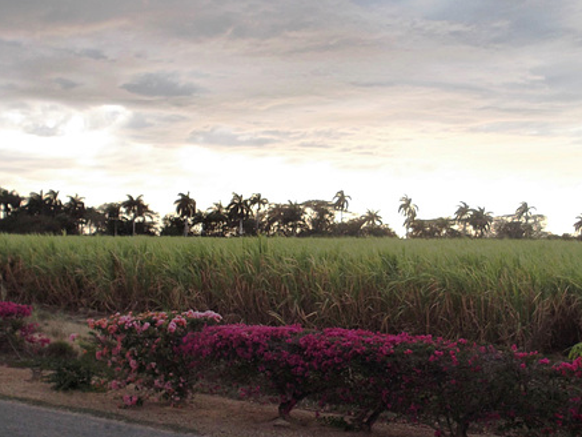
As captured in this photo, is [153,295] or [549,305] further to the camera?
[153,295]

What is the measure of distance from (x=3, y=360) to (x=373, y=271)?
574 cm

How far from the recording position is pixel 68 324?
1256 cm

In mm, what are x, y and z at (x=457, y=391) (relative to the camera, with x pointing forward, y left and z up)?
(5283, -1352, -1402)

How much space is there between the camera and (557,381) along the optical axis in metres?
5.01

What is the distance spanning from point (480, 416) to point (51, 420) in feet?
12.8

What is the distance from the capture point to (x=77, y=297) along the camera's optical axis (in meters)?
14.8

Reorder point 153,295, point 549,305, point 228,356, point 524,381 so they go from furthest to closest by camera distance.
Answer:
point 153,295, point 549,305, point 228,356, point 524,381

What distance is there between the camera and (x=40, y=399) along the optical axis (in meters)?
7.09

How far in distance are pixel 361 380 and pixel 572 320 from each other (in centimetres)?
437

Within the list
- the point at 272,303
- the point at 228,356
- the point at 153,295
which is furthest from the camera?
the point at 153,295

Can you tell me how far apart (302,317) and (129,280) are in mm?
4815

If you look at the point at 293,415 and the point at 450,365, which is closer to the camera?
the point at 450,365

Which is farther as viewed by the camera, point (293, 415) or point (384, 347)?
point (293, 415)

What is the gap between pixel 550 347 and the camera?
8.79 metres

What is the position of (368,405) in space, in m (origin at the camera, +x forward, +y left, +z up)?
(5.79, -0.69, -1.67)

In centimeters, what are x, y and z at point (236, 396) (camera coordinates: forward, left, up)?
(766, 65, -210)

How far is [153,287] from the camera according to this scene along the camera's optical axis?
41.9 ft

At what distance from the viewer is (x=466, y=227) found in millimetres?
47711

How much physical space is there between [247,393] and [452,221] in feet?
146

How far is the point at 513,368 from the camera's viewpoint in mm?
5169

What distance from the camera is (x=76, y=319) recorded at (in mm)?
13636

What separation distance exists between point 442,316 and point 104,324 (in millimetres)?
4545
